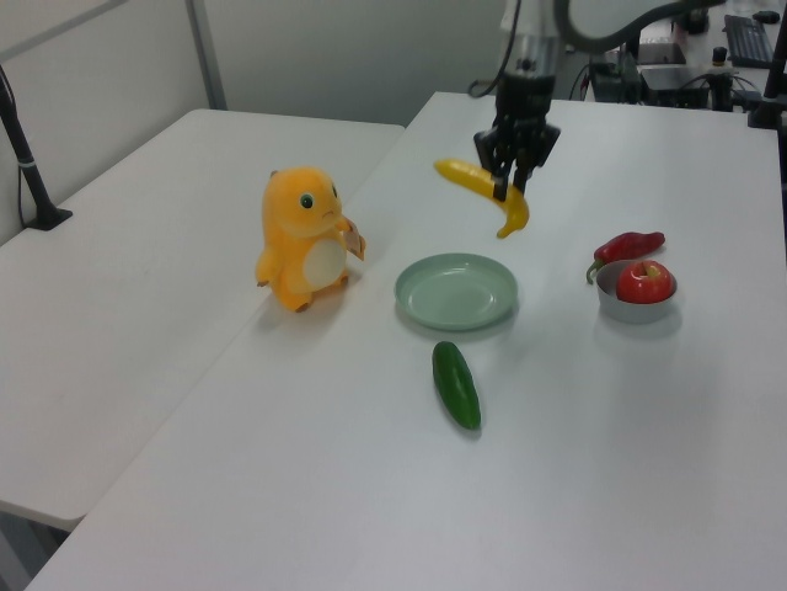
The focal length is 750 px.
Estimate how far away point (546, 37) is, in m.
0.950
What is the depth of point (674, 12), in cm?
81.1
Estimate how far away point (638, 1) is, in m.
0.809
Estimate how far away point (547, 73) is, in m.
0.964
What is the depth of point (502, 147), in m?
1.037
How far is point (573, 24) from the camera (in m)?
0.835
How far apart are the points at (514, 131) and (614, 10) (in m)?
0.237
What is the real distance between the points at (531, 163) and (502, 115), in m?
0.095
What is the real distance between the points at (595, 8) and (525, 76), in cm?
16.9
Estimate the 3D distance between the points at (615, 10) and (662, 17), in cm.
5.2
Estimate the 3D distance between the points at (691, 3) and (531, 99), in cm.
23.4
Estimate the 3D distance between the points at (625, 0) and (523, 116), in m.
0.216
